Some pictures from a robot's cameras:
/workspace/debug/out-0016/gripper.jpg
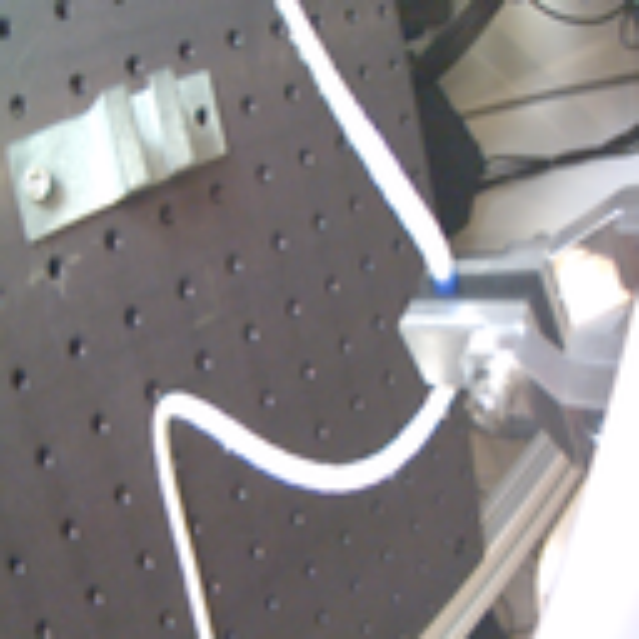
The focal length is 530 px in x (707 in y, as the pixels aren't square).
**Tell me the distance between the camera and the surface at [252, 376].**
I'd estimate 23.8 cm.

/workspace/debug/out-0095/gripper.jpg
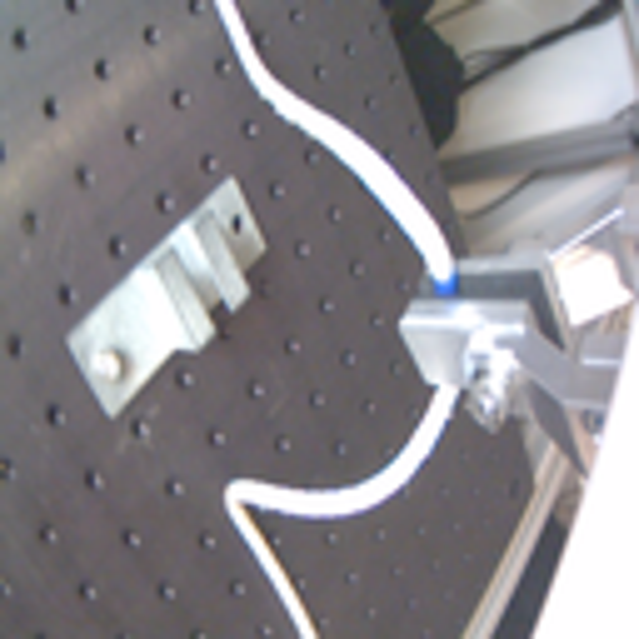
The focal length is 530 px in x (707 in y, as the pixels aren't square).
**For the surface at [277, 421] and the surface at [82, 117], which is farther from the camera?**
My answer is the surface at [277, 421].

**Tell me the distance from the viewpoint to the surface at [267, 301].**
24.0 cm or so.

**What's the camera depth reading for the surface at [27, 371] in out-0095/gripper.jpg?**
Estimated at 17.8 cm.

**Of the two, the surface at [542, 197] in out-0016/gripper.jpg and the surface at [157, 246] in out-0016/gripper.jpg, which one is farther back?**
The surface at [542, 197] in out-0016/gripper.jpg, by depth.

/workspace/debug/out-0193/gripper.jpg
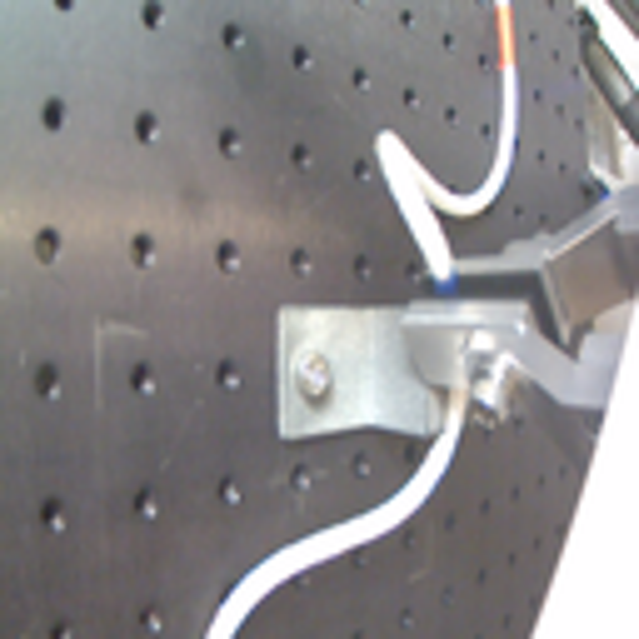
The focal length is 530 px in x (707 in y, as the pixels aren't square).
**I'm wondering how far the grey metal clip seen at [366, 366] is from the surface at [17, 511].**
10.9 cm

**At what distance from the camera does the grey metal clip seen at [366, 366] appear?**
About 17.1 cm from the camera.

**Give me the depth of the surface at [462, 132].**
The depth is 20.7 cm.

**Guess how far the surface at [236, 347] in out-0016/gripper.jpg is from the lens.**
About 23.3 cm from the camera.

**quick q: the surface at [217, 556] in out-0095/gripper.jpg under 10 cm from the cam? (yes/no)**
No.

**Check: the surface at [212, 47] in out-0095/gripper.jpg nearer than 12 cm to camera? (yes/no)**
No.

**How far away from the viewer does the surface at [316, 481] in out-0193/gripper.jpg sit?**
It's about 16.3 cm away.

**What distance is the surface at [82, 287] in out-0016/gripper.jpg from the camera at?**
It's about 19.2 cm away.

